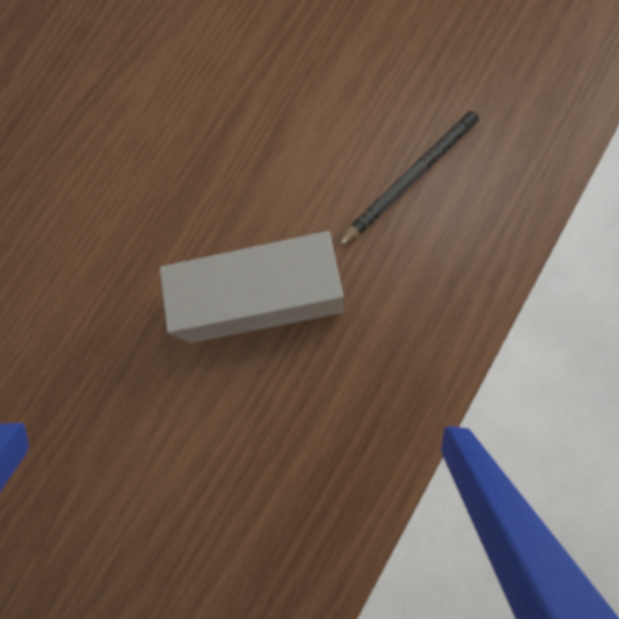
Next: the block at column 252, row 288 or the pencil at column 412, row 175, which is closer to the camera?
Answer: the block
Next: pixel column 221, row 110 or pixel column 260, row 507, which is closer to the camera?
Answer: pixel column 260, row 507
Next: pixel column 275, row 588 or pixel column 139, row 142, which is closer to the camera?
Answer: pixel column 275, row 588
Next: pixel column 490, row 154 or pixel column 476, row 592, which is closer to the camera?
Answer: pixel column 476, row 592
